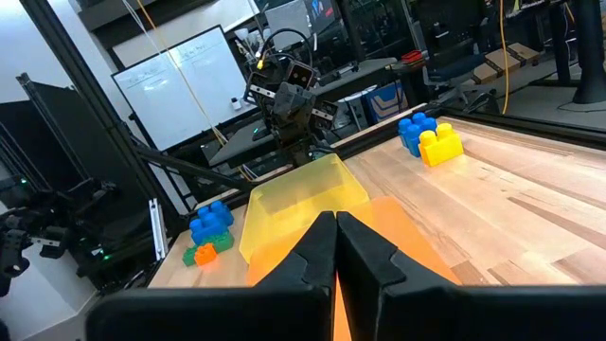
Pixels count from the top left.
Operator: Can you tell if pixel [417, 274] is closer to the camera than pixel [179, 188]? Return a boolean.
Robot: True
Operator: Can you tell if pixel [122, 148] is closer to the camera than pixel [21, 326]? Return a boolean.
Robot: True
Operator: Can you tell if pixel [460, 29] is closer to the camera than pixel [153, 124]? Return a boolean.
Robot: True
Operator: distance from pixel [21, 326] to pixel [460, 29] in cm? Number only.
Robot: 422
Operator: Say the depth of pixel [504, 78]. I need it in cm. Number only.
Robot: 360
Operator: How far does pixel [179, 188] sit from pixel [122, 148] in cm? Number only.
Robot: 309
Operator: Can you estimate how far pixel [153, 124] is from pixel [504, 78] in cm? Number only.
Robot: 400
